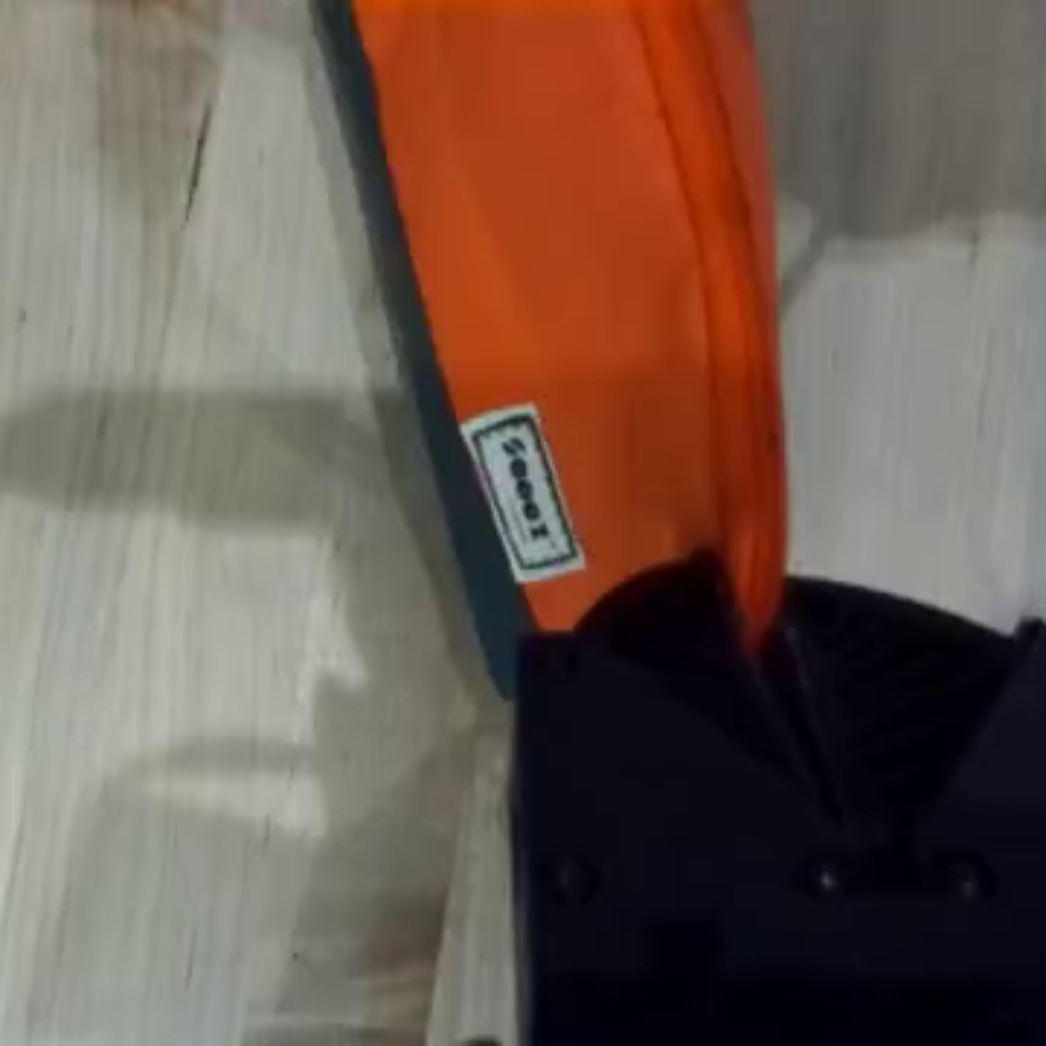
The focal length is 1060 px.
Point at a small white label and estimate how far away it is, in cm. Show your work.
Location: (507, 440)
Opposite edges: (497, 414), (551, 577)
Apparent span = √((551 - 497)² + (577 - 414)²) = 172 px
Actual span ≈ 3.6 cm
Depth = focal length × actual span / apparent span = 1060 × 3.6 / 172 = 22.2 cm
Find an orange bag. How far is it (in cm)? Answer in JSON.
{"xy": [565, 111], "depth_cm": 20.2}
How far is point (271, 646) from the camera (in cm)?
26.6
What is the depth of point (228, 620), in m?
0.264
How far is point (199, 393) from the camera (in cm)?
26.4
